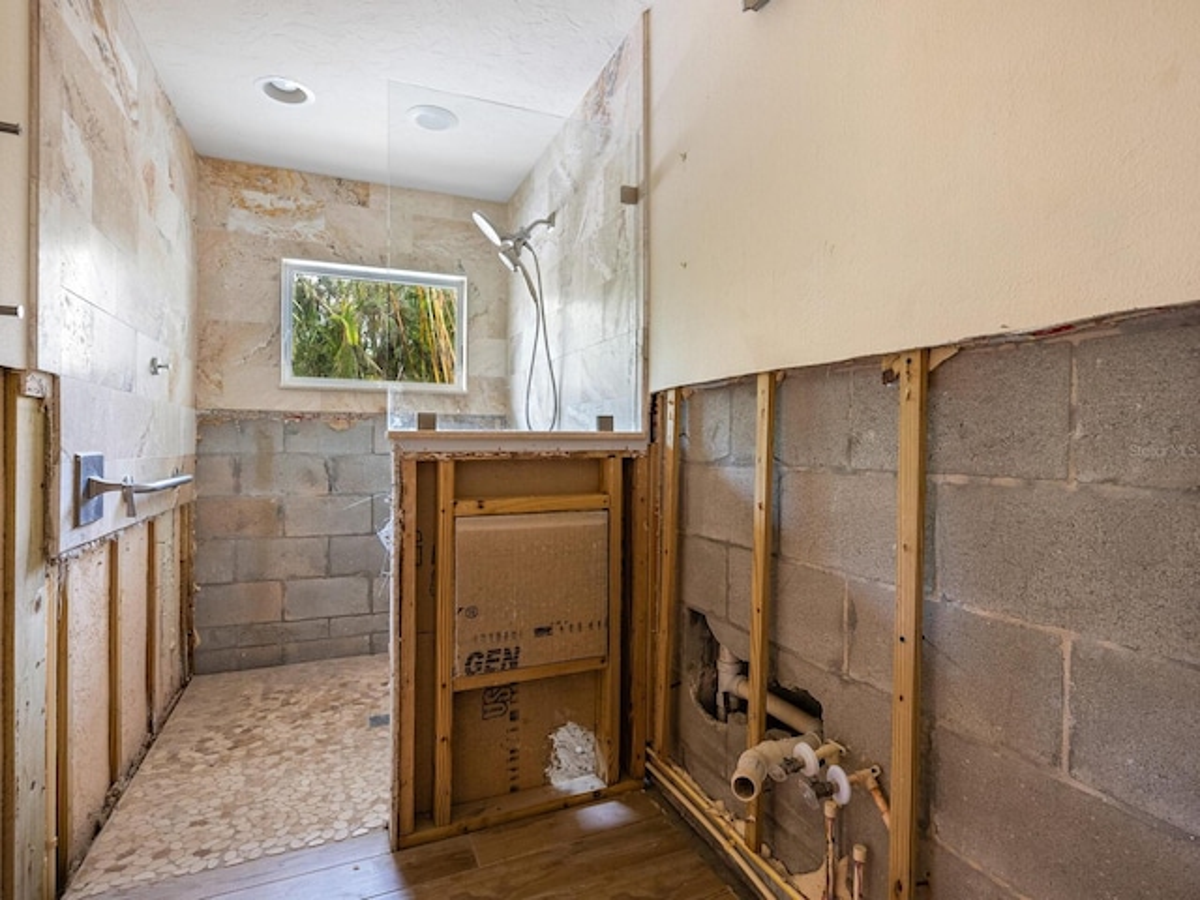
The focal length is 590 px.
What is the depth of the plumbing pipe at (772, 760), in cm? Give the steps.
Edge pixels: (735, 797), (811, 733)
Actual size ~ 21.9 cm
Size in the image = sqrt((811 - 735)**2 + (797 - 733)**2) = 99 px
Depth = focal length * actual size / size in the image = 590 * 21.9 / 99 = 130.5 cm
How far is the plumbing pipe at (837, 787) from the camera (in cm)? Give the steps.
Edge pixels: (832, 764), (846, 805)
Actual size ~ 8.8 cm
Size in the image = sqrt((846 - 832)**2 + (805 - 764)**2) = 43 px
Depth = focal length * actual size / size in the image = 590 * 8.8 / 43 = 120.7 cm
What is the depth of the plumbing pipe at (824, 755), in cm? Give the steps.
Edge pixels: (792, 753), (845, 753)
Actual size ~ 11.3 cm
Size in the image = 845 - 792 = 53 px
Depth = focal length * actual size / size in the image = 590 * 11.3 / 53 = 125.8 cm
